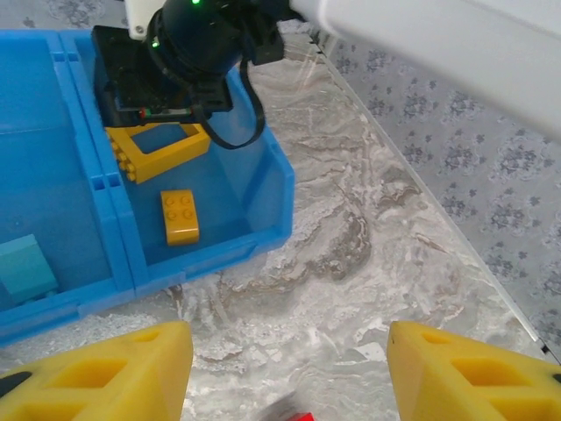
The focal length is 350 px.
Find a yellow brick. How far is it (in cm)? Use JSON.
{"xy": [180, 217], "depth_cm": 35.4}
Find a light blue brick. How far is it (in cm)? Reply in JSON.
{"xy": [24, 267], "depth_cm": 27.1}
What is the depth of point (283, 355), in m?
0.339
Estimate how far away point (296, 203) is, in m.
0.440
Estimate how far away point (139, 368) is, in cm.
6.5
